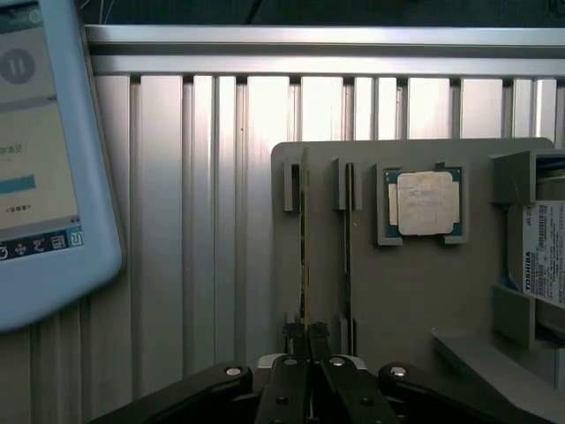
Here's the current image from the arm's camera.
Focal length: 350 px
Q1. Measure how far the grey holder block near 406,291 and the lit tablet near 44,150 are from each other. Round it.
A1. around 27 cm

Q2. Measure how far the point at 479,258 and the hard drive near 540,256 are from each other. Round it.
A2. around 4 cm

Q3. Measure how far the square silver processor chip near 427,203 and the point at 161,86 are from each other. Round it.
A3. around 21 cm

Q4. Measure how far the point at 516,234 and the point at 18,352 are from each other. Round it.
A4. around 38 cm

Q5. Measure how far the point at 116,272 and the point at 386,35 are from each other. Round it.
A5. around 26 cm

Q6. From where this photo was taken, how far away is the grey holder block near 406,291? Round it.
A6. around 25 cm

